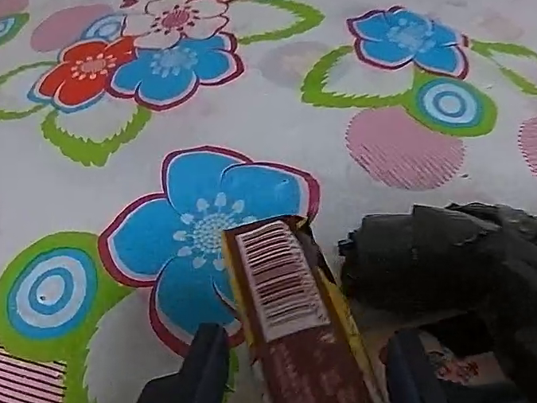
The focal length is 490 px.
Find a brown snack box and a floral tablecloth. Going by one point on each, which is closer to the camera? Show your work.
Brown snack box: at (314, 370), depth ≈ 10.0 cm
Floral tablecloth: at (155, 149), depth ≈ 21.0 cm
Compare the depths: 10.0 < 21.0
Closer to the camera: brown snack box
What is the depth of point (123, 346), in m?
0.151
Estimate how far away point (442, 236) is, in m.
0.141
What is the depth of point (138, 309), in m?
0.160
